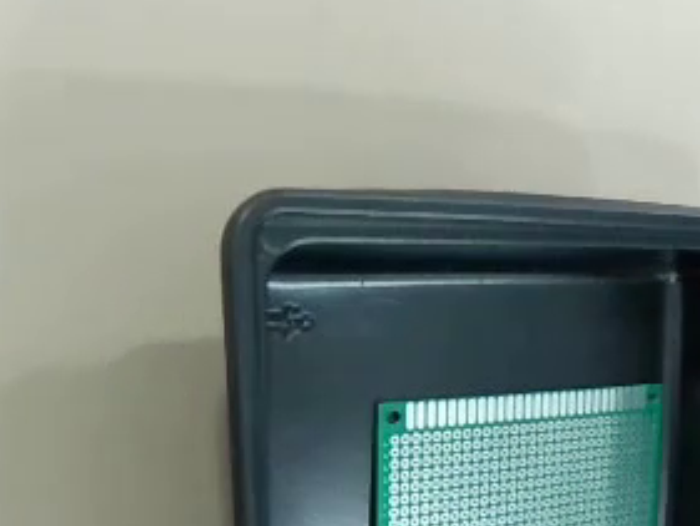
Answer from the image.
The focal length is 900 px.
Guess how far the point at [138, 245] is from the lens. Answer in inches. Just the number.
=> 7.0
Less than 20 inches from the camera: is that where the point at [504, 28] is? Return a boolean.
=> True
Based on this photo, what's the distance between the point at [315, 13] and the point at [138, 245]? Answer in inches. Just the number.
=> 2.5
